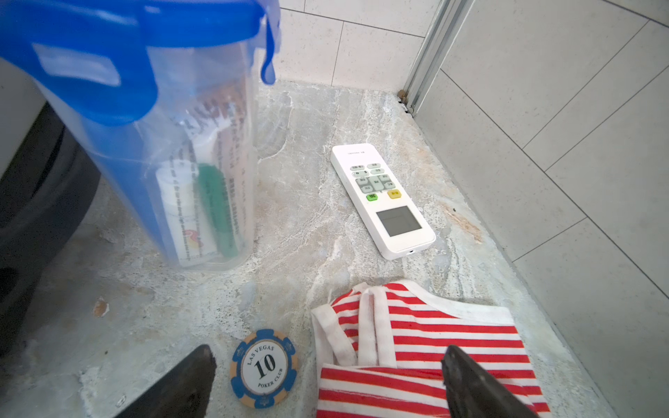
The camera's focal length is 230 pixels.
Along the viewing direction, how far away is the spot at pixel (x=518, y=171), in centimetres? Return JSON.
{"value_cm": 29.3}
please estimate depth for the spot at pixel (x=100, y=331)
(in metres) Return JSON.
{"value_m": 0.140}
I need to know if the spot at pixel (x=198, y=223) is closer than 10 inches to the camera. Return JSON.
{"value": true}
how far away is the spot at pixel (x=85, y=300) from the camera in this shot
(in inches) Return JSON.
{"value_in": 5.8}
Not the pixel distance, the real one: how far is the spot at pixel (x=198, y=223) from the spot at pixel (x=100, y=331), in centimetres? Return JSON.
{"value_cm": 9.1}
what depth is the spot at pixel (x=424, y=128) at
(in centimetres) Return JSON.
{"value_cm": 43.2}
